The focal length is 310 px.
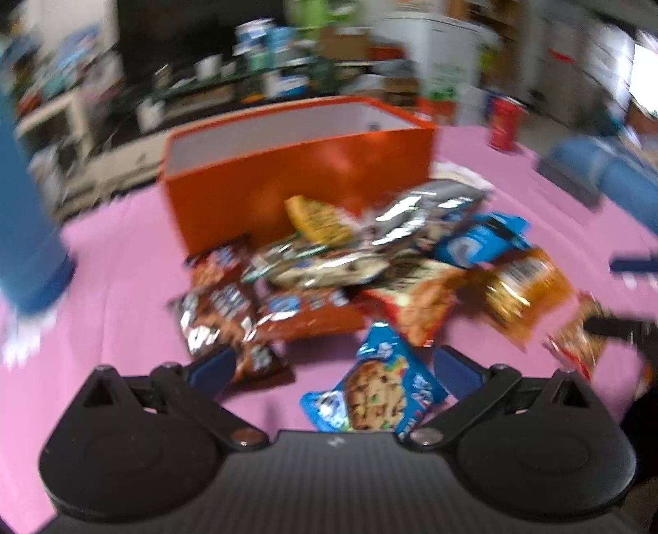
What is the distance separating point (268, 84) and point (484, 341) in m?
1.615

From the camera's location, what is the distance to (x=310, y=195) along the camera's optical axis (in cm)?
28.4

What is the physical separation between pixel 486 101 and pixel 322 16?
4.410ft

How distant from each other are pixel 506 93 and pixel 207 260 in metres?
3.100

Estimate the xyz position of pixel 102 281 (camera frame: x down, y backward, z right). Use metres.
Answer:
(0.011, -0.276, -0.271)

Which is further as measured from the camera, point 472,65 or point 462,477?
point 472,65

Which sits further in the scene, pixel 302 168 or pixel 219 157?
pixel 219 157

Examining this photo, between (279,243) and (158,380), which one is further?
(279,243)

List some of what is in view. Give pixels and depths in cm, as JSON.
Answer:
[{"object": "blue cookie packet", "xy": [374, 390], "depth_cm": 16.9}]

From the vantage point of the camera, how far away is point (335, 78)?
138.6 centimetres

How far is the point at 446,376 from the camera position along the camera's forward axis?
0.394 ft

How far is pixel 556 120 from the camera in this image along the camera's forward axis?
9.482ft

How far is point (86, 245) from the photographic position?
0.328 metres

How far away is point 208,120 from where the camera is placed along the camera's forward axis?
1255mm

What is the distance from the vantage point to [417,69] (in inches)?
63.09

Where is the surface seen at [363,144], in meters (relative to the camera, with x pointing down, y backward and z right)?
(-0.121, -0.270, 0.024)

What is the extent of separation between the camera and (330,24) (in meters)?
1.322

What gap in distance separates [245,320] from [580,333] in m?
0.274
